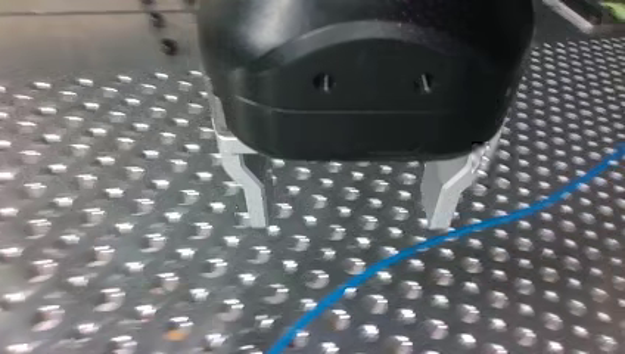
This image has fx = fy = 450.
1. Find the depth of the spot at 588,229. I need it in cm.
About 26.7 centimetres.
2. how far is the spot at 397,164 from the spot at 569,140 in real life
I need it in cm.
Just about 15.3 centimetres.
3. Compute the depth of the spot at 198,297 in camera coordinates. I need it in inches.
Close to 7.0 inches.
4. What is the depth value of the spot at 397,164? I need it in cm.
26.1 centimetres from the camera.
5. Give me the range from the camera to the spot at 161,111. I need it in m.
Its depth is about 0.241 metres.
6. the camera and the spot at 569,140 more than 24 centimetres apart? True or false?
true
